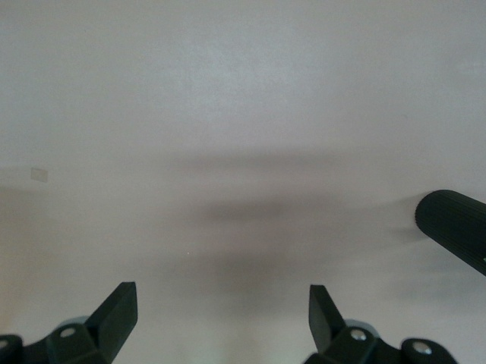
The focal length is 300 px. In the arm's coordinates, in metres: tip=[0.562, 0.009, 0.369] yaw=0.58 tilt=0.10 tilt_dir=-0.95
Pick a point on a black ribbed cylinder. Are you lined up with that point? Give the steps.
Black ribbed cylinder: at (456, 227)
Spot straight below the gripper: (236, 172)
Error right in the image ≈ 0.340 m
Error up in the image ≈ -0.074 m
Image right, in the arm's axes = (cos(yaw), sin(yaw)) = (cos(0.58), sin(0.58)) = (0.836, 0.548)
Image up, in the arm's axes = (-sin(yaw), cos(yaw)) = (-0.548, 0.836)
Move = error right × image right + error up × image up = 0.340 × (0.836, 0.548) + (-0.074) × (-0.548, 0.836) = (0.325, 0.124) m
Goal = tip + move = (0.562, 0.009) + (0.325, 0.124) = (0.887, 0.133) m
Distance to move = √(0.325² + 0.124²) = 0.348 m
Lined up (within 0.02 m)? 0.348 ≥ 0.02, so no
